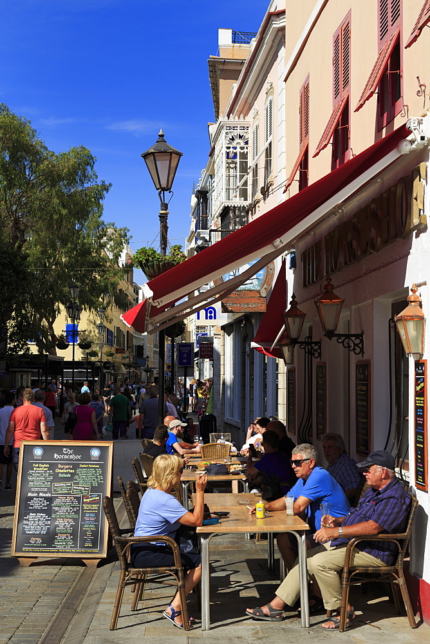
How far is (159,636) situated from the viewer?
5883 mm

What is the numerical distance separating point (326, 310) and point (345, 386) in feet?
5.52

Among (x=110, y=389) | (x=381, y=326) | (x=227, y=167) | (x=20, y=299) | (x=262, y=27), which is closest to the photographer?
(x=381, y=326)

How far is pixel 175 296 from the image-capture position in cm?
789

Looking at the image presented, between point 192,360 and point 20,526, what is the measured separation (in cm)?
2425

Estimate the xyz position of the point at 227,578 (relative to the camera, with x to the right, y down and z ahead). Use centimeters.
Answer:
(12, 250, 762)

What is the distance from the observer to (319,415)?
36.9ft

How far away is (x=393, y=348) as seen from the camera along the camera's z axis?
26.5ft

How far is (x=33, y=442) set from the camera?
8.58 metres

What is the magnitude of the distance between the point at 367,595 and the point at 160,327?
4923mm

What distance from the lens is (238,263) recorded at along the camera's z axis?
7457 millimetres

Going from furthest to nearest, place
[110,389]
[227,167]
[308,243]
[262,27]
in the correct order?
1. [110,389]
2. [227,167]
3. [262,27]
4. [308,243]

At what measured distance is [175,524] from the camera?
6.36m

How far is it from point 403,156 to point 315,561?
3.48 meters

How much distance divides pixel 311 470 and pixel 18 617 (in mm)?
2778

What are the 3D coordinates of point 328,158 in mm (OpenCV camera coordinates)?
(1587, -2289, 10906)

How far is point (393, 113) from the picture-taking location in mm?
7680

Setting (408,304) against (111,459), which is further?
(111,459)

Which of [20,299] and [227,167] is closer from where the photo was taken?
[227,167]

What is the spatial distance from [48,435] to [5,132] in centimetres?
2046

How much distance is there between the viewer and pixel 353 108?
9492mm

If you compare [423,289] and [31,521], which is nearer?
[423,289]

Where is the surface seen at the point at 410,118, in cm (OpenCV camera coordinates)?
(156, -162, 623)
